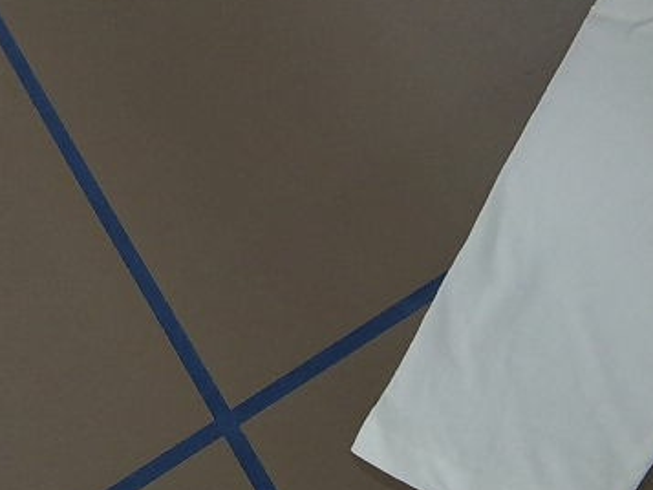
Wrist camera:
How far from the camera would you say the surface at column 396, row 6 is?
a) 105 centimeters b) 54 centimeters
b
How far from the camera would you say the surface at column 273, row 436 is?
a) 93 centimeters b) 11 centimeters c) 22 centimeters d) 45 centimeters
d
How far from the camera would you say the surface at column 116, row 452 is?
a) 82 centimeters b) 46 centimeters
b
